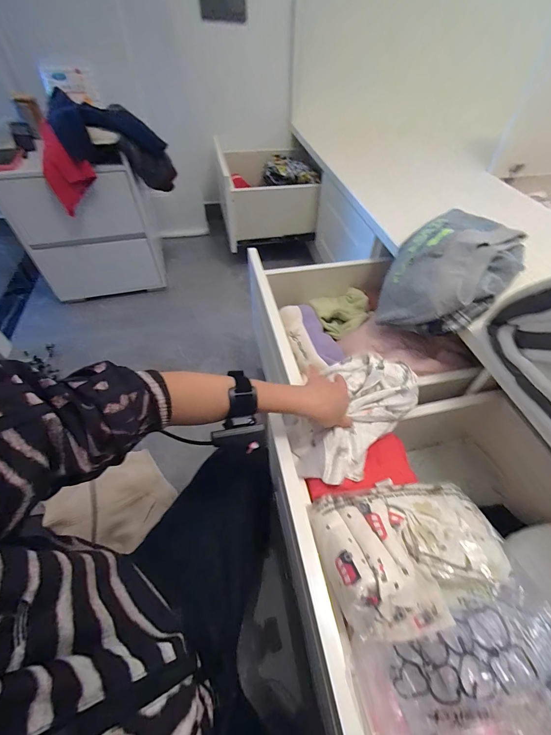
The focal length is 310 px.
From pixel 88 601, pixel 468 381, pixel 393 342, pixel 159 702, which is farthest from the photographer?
pixel 393 342

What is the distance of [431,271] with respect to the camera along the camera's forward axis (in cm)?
62.1

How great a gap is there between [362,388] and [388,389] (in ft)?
0.140

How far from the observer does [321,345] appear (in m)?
0.726

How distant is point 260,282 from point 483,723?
87.1 cm

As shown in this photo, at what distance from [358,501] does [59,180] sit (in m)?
1.095

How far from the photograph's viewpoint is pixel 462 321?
586 mm

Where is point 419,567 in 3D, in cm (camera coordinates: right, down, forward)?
(17.5, 24.2, 37.1)

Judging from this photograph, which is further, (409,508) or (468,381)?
(468,381)

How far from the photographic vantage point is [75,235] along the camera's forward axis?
3.417 ft

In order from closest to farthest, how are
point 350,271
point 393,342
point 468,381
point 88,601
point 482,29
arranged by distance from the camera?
1. point 88,601
2. point 468,381
3. point 393,342
4. point 350,271
5. point 482,29

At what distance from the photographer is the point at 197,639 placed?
418 millimetres

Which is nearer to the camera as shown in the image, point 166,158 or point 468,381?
point 468,381

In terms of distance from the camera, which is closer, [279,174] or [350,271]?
[350,271]

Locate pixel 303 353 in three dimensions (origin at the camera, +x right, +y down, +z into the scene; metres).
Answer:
(0.064, -0.032, 0.683)

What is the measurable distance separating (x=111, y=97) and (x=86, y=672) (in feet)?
4.556

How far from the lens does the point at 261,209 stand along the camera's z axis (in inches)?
48.28

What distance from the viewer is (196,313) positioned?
46.33 inches

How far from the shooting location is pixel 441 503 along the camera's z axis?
1.416ft

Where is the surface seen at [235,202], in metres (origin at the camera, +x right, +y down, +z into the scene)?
(-0.146, -0.628, 1.185)

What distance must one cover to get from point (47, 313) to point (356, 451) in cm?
127.5

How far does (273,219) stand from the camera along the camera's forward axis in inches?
49.61

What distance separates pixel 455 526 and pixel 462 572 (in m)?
0.053
